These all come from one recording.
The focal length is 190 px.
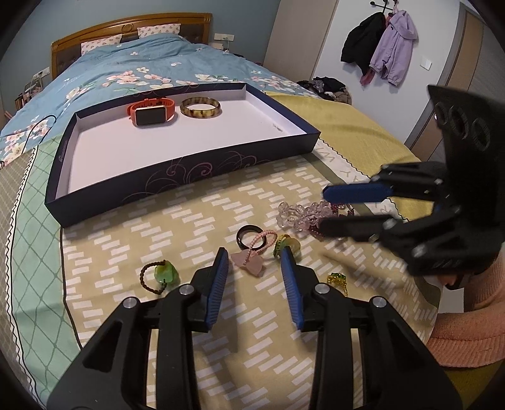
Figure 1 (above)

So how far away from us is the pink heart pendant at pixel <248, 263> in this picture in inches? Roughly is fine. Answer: 5 in
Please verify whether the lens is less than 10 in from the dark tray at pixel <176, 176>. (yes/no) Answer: yes
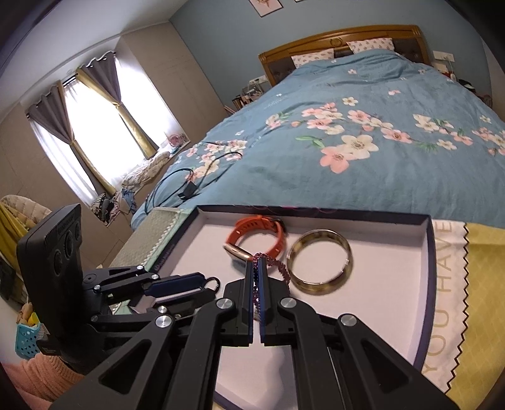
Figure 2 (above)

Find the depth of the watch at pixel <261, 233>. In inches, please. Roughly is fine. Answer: 9 in
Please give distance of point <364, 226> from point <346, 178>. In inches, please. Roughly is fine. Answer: 8 in
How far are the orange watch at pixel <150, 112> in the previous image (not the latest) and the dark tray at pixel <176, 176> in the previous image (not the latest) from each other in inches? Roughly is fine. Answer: 5 in
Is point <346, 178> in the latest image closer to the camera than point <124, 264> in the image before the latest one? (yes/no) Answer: no
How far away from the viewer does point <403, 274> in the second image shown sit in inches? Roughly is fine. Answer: 5 in
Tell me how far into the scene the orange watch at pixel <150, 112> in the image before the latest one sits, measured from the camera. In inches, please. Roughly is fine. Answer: 8 in
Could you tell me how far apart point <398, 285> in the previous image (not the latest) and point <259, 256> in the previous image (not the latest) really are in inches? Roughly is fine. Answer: 6 in
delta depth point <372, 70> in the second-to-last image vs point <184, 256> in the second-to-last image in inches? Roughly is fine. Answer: 39 in
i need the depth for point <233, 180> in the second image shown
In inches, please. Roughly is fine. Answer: 19 in
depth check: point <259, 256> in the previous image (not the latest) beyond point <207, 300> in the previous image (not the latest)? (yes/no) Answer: yes
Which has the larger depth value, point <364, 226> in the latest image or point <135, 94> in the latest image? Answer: point <135, 94> in the latest image
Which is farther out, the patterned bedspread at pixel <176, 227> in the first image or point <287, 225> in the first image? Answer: point <287, 225> in the first image
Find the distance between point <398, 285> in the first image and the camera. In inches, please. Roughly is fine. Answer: 5 in
